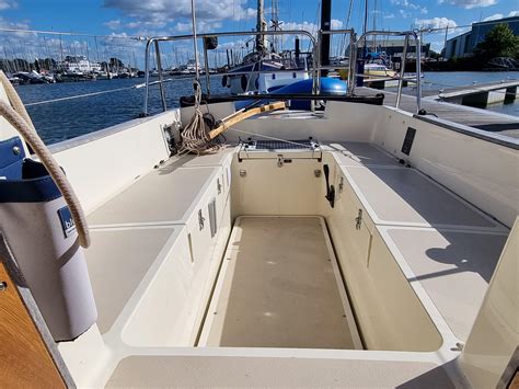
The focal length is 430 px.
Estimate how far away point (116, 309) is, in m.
1.550
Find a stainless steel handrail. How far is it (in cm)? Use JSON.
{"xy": [215, 34], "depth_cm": 339.7}
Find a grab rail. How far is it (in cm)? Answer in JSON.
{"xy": [403, 60], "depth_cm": 319.5}
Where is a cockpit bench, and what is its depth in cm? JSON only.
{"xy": [412, 237], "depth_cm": 187.7}
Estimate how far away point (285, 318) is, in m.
2.157
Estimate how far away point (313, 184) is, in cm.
319.5
